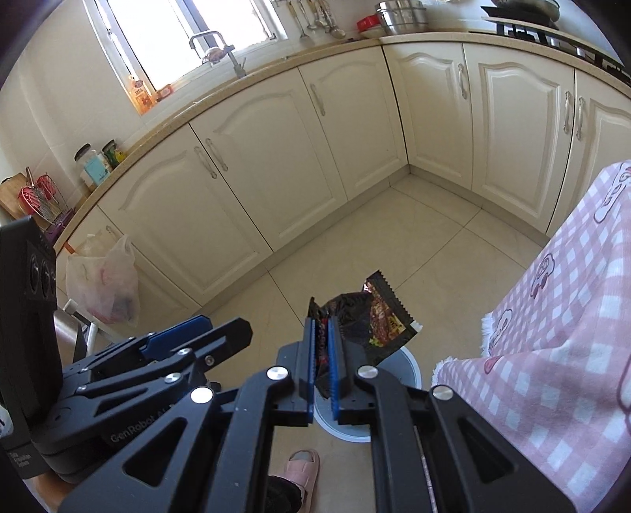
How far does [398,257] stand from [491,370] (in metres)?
0.840

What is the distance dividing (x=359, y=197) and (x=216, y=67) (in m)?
1.070

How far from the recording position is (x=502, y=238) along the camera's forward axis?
2.630 ft

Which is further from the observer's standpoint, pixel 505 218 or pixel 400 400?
pixel 505 218

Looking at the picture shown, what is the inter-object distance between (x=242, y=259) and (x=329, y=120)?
683 mm

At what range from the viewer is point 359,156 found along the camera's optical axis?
3.345 ft

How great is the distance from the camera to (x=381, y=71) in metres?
0.791

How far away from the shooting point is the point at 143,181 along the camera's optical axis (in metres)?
0.625

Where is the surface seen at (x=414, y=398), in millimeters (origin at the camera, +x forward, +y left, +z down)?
(71, -34, 47)

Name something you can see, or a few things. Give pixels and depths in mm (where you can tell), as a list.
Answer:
- plastic bag (105, 280)
- pink slipper (302, 470): 509 mm
- dark snack wrapper (379, 316): 140 mm

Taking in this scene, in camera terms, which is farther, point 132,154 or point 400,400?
point 132,154

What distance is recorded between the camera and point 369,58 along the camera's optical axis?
73.0cm

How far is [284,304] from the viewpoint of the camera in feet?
3.245

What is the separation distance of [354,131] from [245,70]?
732 millimetres

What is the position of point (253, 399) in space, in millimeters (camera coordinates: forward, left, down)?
(65, 20, 42)

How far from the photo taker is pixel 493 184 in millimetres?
775

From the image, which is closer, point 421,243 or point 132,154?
point 132,154

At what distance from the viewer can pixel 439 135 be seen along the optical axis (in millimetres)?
869
